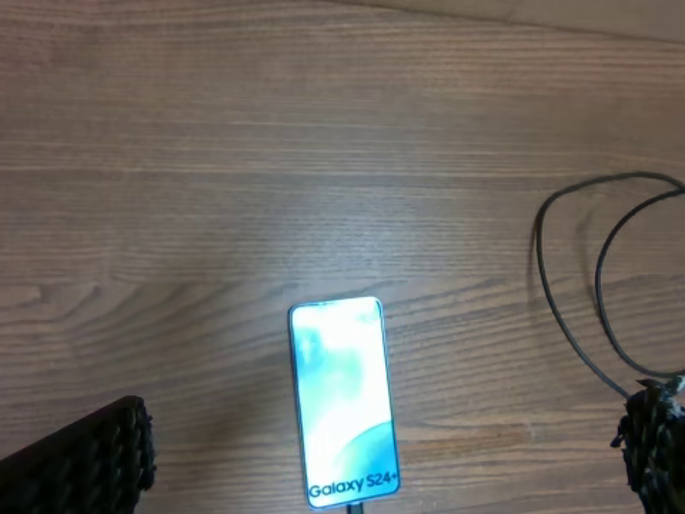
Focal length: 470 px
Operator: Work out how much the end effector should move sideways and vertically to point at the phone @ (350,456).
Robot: Left by 1.9 centimetres and down by 22.8 centimetres
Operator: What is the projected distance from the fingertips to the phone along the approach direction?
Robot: 18.8 centimetres
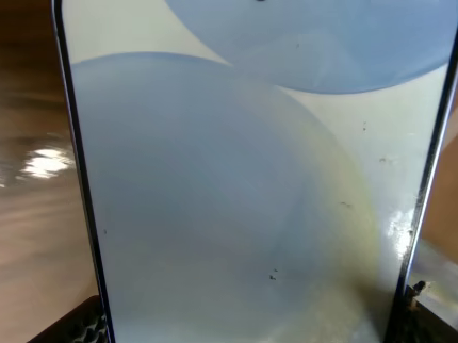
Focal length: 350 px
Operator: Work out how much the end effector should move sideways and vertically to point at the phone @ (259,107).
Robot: Right by 0.6 centimetres and up by 5.7 centimetres
